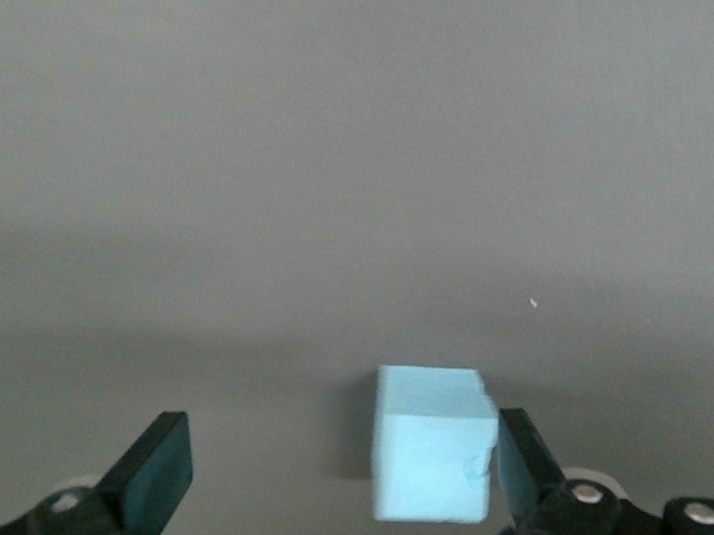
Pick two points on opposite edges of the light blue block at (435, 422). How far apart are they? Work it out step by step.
Real size ≈ 8.6 cm
Edge pixels: (432, 522), (437, 368)
Size in the image = √((437 - 432)² + (522 - 368)²) = 154 px
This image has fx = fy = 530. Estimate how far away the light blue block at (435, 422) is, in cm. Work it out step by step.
Distance from the camera = focal length × real size / size in the image = 530 × 8.6 / 154 = 29.6 cm
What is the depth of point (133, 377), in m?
0.330
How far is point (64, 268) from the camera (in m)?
0.315
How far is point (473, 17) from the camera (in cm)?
29.4
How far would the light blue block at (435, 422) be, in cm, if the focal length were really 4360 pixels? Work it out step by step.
Distance from the camera = focal length × real size / size in the image = 4360 × 8.6 / 154 = 243.5 cm
